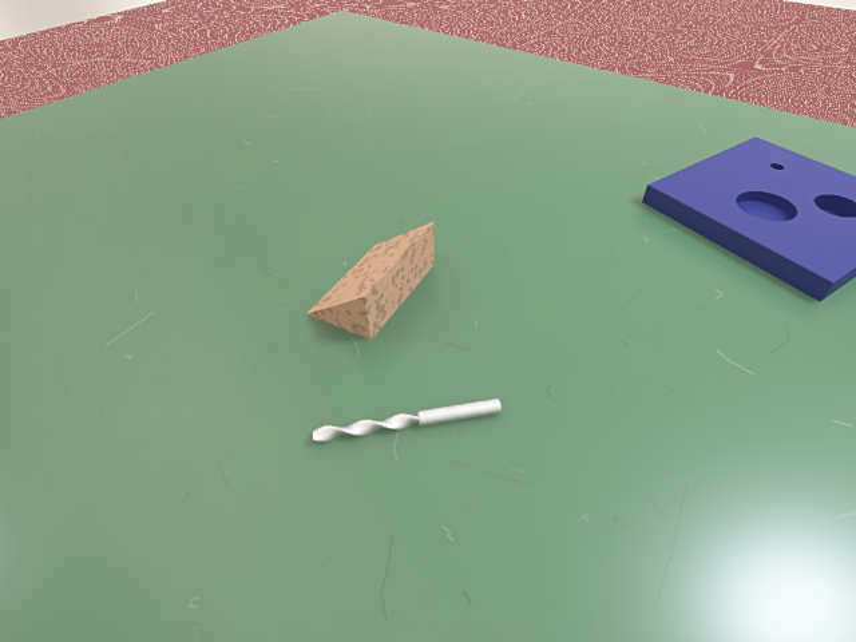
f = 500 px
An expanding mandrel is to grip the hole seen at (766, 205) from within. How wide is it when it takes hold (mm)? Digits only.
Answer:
34
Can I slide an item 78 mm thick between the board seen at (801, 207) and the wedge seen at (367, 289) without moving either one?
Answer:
yes
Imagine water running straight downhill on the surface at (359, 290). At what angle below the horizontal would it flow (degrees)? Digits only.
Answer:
35
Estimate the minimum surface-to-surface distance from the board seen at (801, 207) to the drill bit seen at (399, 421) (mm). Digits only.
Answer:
185
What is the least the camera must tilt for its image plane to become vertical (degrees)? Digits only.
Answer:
45
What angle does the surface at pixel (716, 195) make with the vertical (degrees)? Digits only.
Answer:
90
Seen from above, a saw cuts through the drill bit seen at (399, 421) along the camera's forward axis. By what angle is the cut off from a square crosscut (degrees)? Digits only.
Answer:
10
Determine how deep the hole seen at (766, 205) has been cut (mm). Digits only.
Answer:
7
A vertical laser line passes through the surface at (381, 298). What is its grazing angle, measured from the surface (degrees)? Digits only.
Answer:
0
